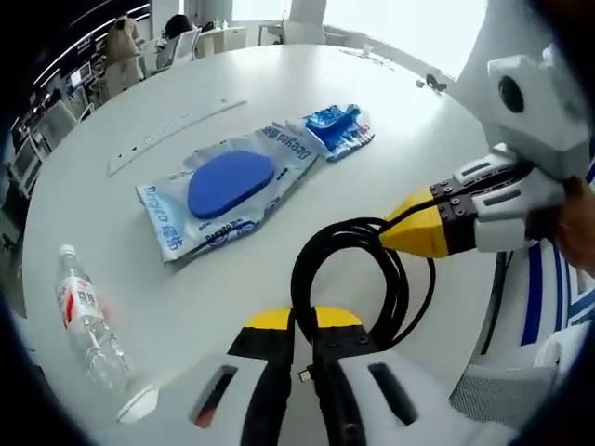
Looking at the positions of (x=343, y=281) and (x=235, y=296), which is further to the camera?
(x=343, y=281)

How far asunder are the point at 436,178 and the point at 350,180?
0.189 m

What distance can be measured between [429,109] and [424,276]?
0.666m

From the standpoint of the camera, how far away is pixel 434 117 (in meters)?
0.485

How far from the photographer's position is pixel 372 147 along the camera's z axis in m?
0.298

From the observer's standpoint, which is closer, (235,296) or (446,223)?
(446,223)

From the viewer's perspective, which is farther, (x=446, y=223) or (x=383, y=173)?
(x=383, y=173)

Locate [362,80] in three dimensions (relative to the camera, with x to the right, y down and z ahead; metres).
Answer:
(0.201, -0.478, 0.515)

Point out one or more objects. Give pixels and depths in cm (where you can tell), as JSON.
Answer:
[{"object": "table", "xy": [279, 102], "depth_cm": 33.3}, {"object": "coiled black cable", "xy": [358, 279]}]

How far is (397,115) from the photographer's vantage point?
1.310 feet

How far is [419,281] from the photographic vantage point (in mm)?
190

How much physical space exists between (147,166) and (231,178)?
0.502 feet

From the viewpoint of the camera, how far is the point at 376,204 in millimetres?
235

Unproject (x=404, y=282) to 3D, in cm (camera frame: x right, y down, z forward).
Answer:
(8.1, 4.9, 13.6)

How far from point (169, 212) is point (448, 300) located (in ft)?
1.123

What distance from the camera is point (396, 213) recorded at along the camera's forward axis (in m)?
0.127

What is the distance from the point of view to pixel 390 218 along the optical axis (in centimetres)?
13.0

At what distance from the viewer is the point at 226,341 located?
0.447 ft
